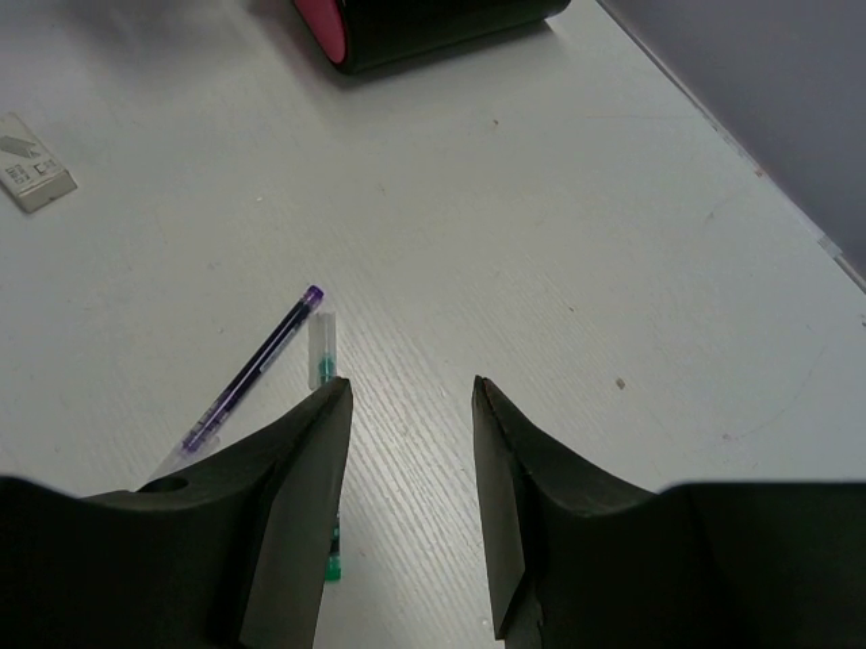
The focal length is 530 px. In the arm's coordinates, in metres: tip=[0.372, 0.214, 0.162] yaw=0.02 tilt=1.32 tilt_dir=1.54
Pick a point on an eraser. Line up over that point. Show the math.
Eraser: pixel (34, 179)
Spot straight below the gripper: (371, 475)
Offset right in the image ~ -0.198 m
Offset up in the image ~ 0.152 m
Image right, in the arm's axes = (cos(yaw), sin(yaw)) = (cos(0.02), sin(0.02)) = (1.000, 0.020)
Image up, in the arm's axes = (-sin(yaw), cos(yaw)) = (-0.020, 1.000)
Move = offset right * image right + offset up * image up = -0.198 * (1.000, 0.020) + 0.152 * (-0.020, 1.000) = (-0.201, 0.148) m
Target = tip + move = (0.372, 0.214) + (-0.201, 0.148) = (0.171, 0.362) m
Distance to move = sqrt((-0.201)**2 + 0.148**2) = 0.250 m
Lined up already (within 0.02 m)? 0.250 >= 0.02, so no
